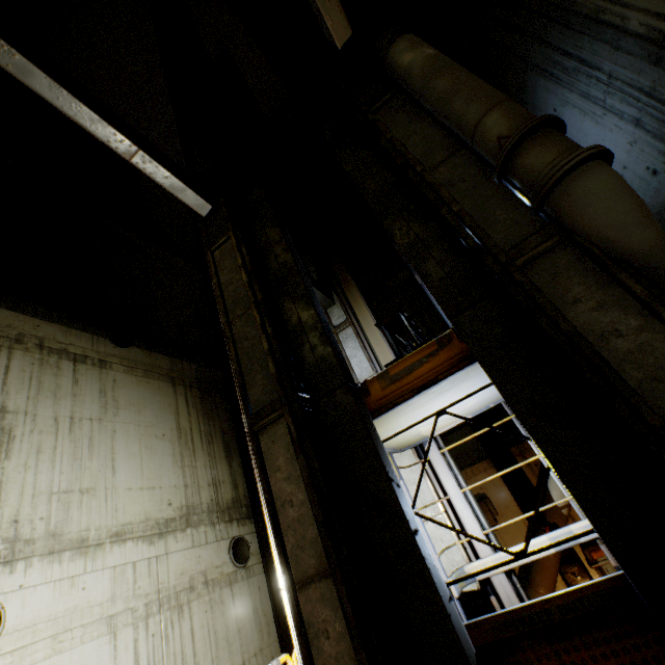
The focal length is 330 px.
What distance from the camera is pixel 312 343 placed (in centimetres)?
407

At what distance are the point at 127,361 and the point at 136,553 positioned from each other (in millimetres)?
5210

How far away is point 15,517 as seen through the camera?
616 centimetres

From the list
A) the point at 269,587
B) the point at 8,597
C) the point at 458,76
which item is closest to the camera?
the point at 458,76

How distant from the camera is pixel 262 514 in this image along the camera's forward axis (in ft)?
34.7

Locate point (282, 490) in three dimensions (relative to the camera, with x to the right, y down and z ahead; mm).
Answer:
(-498, 1566, 3285)

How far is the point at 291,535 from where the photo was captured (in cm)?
309

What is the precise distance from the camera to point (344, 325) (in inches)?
332

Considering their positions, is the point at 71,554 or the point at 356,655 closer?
the point at 356,655

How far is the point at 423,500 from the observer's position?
6293 mm

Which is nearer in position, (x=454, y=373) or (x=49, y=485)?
(x=454, y=373)

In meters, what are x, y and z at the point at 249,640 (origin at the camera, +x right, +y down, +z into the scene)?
(-2.10, 7.85, 8.47)

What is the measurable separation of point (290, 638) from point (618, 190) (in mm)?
12026

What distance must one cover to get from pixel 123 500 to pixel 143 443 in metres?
1.56

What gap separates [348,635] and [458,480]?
393 centimetres

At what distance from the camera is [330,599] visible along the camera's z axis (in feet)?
8.99

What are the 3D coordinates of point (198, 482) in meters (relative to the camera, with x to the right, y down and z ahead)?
(-3.94, 4.43, 9.81)

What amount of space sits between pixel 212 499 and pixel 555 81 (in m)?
12.2

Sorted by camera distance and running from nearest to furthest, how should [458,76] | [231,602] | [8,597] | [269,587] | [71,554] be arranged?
[458,76] → [8,597] → [71,554] → [231,602] → [269,587]

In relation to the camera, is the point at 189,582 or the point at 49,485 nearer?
the point at 49,485

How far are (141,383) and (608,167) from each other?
11284mm

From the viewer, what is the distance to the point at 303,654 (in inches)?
104

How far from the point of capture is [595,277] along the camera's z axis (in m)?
2.53
